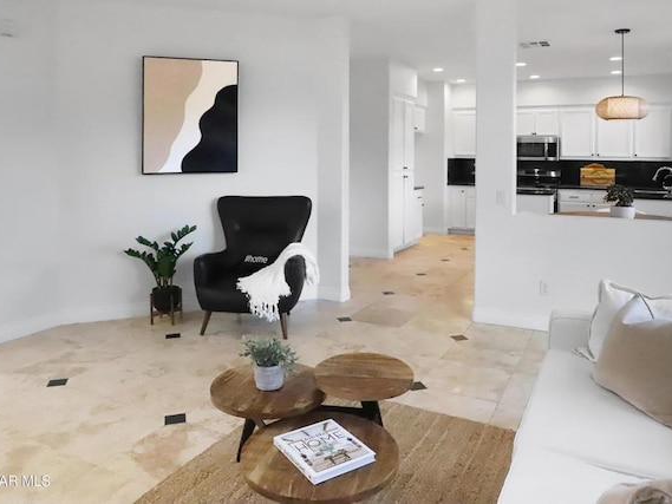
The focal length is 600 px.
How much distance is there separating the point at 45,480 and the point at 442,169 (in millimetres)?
8316

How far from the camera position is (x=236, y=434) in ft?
9.47

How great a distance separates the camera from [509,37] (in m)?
4.52

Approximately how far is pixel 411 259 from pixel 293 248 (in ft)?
11.6

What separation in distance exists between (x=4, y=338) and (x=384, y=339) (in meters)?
2.76

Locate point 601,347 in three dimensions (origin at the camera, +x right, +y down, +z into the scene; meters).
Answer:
(1.05, 0.38, 2.37)

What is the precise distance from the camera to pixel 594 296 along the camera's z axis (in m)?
4.45

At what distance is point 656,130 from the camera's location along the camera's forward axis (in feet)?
28.2

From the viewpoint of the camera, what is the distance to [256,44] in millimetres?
5337

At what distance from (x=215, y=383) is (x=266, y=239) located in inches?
104

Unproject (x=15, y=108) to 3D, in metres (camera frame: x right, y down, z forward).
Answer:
(-2.33, -1.05, 4.44)

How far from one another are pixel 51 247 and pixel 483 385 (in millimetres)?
3458

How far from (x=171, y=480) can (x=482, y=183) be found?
322 cm

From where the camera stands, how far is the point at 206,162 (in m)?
5.21

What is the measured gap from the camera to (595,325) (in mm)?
2564

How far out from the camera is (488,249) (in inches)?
188

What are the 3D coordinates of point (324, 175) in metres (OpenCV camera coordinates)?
(-0.11, -0.71, 5.60)

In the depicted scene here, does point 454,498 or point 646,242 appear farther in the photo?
point 646,242

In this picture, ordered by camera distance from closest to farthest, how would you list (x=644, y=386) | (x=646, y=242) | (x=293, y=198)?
(x=644, y=386)
(x=646, y=242)
(x=293, y=198)

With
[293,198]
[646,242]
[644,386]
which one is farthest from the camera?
[293,198]

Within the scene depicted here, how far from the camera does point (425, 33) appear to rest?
6.02 meters

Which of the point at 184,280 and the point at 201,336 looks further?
the point at 184,280
